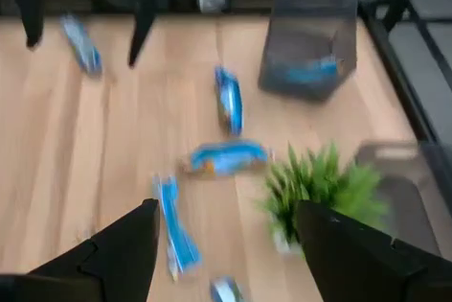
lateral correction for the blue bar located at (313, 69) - Right
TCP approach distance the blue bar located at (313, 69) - 15.9 inches
